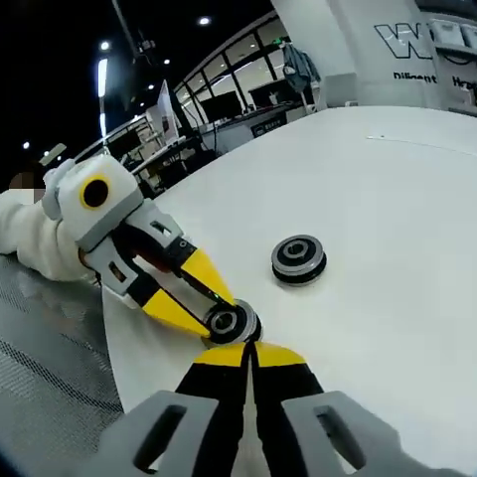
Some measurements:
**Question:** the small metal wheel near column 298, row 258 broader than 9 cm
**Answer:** no

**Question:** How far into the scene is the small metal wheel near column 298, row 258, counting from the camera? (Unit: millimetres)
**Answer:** approximately 151 mm

